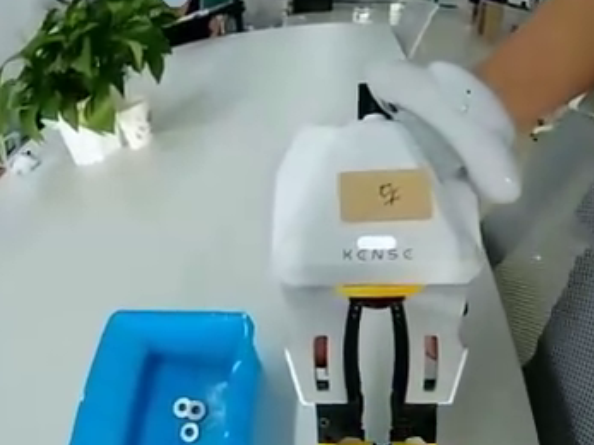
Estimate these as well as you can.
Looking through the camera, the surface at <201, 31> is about 161.9 centimetres away.
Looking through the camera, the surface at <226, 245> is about 37.0 centimetres away.
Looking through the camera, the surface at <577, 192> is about 24.5 centimetres away.
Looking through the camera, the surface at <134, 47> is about 49.6 centimetres away.
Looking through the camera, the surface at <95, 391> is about 20.8 centimetres away.
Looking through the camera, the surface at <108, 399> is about 21.8 centimetres away.
